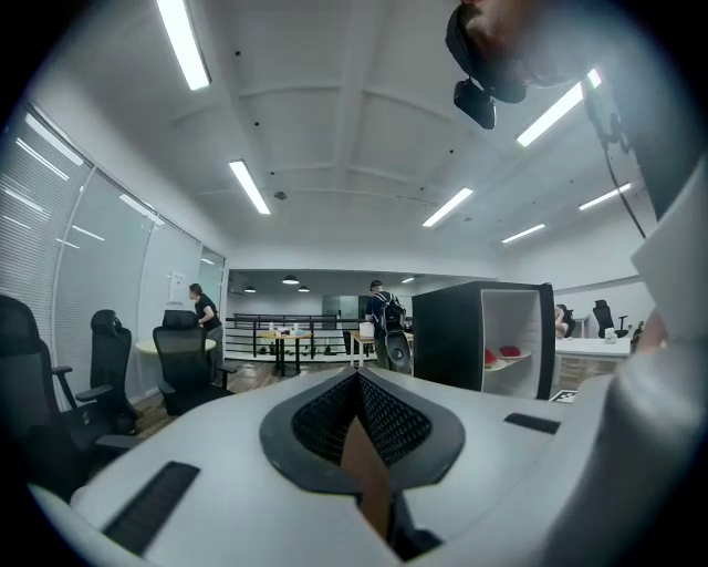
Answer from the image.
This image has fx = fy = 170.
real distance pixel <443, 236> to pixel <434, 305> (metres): 4.8
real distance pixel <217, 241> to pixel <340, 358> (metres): 3.8
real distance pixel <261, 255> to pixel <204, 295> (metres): 1.8
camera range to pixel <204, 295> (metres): 2.0
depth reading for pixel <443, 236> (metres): 4.5
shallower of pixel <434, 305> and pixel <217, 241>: pixel <434, 305>
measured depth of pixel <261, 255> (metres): 3.6
